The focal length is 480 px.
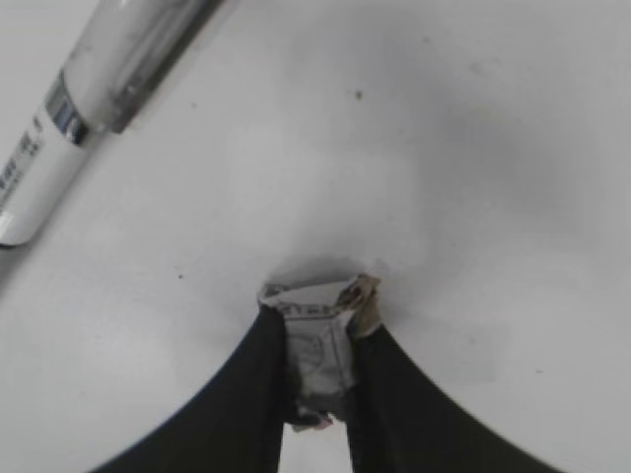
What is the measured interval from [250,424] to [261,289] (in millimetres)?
52

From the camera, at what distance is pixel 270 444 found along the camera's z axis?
80mm

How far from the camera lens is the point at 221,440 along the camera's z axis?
6.5cm

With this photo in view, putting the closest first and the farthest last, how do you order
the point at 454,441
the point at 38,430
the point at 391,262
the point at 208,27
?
the point at 454,441
the point at 208,27
the point at 391,262
the point at 38,430

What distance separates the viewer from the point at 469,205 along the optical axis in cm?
10.6

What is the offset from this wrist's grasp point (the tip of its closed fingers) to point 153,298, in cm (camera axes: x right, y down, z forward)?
(-4.0, -0.5, 0.2)

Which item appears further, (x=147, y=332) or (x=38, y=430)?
(x=38, y=430)

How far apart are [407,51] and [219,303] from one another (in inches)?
2.93

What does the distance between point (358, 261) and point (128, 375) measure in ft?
0.247

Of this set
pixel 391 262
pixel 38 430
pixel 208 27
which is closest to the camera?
pixel 208 27

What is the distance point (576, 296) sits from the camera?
0.382ft

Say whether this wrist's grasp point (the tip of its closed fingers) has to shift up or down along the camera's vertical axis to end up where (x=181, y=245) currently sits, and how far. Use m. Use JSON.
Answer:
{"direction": "up", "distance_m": 0.019}

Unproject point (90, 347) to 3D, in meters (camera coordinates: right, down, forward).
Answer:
(-0.062, 0.035, 0.132)

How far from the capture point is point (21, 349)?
134mm

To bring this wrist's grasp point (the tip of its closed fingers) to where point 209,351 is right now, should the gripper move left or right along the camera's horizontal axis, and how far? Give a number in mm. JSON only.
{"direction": "left", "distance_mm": 28}

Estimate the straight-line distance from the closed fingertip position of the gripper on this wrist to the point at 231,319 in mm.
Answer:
22

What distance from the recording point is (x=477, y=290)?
0.117 meters

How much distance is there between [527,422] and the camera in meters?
0.139

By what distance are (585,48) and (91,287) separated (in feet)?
0.397

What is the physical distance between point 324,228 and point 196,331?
4.7 centimetres

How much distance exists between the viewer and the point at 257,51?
0.092m

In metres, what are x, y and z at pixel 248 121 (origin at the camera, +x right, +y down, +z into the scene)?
(-0.014, -0.020, 0.099)

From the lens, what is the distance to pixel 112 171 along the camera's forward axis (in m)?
0.106

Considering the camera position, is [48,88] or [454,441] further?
[48,88]

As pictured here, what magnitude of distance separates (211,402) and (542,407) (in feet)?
0.334

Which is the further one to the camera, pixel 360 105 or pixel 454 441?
pixel 360 105

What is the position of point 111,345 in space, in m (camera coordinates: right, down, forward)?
(-0.056, 0.035, 0.132)
